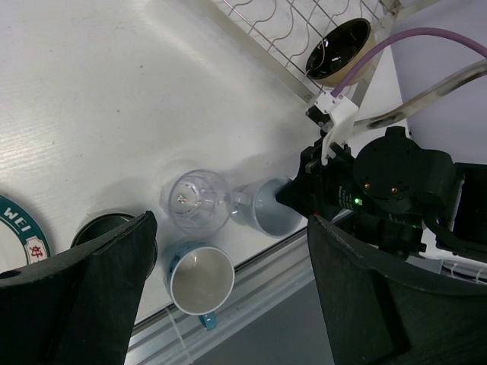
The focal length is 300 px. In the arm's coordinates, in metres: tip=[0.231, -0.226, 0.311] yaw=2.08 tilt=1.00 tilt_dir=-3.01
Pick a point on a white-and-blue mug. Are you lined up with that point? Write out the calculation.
White-and-blue mug: at (202, 279)
Going straight down, the gripper lands at: (132, 199)
Offset right in the image ≈ 0.079 m
Offset up in the image ≈ -0.105 m
Image right, in the arm's axes = (cos(yaw), sin(yaw)) = (cos(2.08), sin(2.08)) = (-0.487, 0.873)
Image up, in the arm's axes = (-sin(yaw), cos(yaw)) = (-0.873, -0.487)
Move = offset right × image right + offset up × image up = 0.079 × (-0.487, 0.873) + (-0.105) × (-0.873, -0.487) = (0.053, 0.120) m
New position = tip + move = (0.231, -0.226) + (0.053, 0.120) = (0.284, -0.106) m
Length of the move = √(0.053² + 0.120²) = 0.131 m
Lined up (within 0.02 m)? 0.131 ≥ 0.02, so no
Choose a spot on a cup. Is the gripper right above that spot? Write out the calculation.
Cup: at (270, 209)
Going straight down, the gripper lands at: (132, 199)
Offset right in the image ≈ 0.188 m
Offset up in the image ≈ -0.014 m
Image right, in the arm's axes = (cos(yaw), sin(yaw)) = (cos(2.08), sin(2.08)) = (-0.487, 0.873)
Image up, in the arm's axes = (-sin(yaw), cos(yaw)) = (-0.873, -0.487)
Move = offset right × image right + offset up × image up = 0.188 × (-0.487, 0.873) + (-0.014) × (-0.873, -0.487) = (-0.079, 0.171) m
New position = tip + move = (0.231, -0.226) + (-0.079, 0.171) = (0.152, -0.055) m
Length of the move = √((-0.079)² + 0.171²) = 0.188 m
Lined up (within 0.02 m)? 0.188 ≥ 0.02, so no
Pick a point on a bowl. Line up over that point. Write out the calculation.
Bowl: at (338, 49)
Going straight down, the gripper lands at: (132, 199)
Offset right in the image ≈ 0.302 m
Offset up in the image ≈ 0.247 m
Image right, in the arm's axes = (cos(yaw), sin(yaw)) = (cos(2.08), sin(2.08)) = (-0.487, 0.873)
Image up, in the arm's axes = (-sin(yaw), cos(yaw)) = (-0.873, -0.487)
Move = offset right × image right + offset up × image up = 0.302 × (-0.487, 0.873) + 0.247 × (-0.873, -0.487) = (-0.363, 0.143) m
New position = tip + move = (0.231, -0.226) + (-0.363, 0.143) = (-0.132, -0.083) m
Length of the move = √((-0.363)² + 0.143²) = 0.390 m
Lined up already (within 0.02 m)? 0.390 ≥ 0.02, so no
